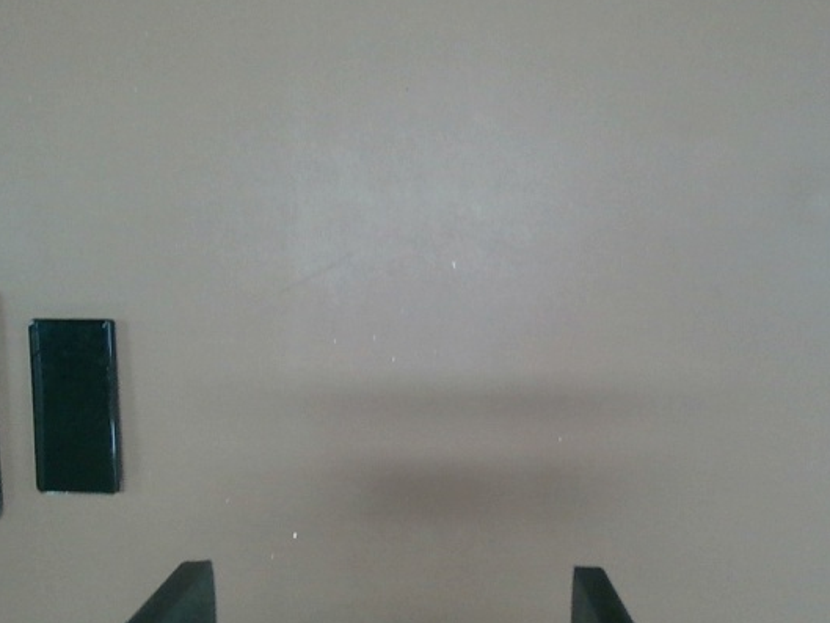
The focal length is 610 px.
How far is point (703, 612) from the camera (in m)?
0.562
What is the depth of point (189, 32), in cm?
50.4
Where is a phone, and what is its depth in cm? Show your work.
Position in the image: (76, 405)
Edges: (71, 319), (80, 491)
Size in the image = √((80 - 71)² + (491 - 319)²) = 172 px
Real size ≈ 15.5 cm
Depth = focal length × real size / size in the image = 610 × 15.5 / 172 = 55.0 cm
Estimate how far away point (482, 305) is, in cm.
53.1
